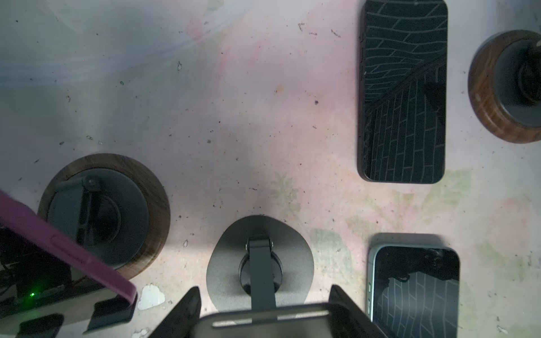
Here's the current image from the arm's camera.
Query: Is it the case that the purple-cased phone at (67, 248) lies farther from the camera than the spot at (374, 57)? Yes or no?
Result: no
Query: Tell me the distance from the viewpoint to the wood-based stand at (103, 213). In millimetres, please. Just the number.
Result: 138
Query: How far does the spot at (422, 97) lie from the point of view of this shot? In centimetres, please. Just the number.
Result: 16.1
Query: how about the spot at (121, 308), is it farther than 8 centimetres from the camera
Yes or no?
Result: yes
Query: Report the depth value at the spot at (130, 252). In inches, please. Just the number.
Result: 5.5
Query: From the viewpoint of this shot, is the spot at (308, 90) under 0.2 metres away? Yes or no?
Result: yes
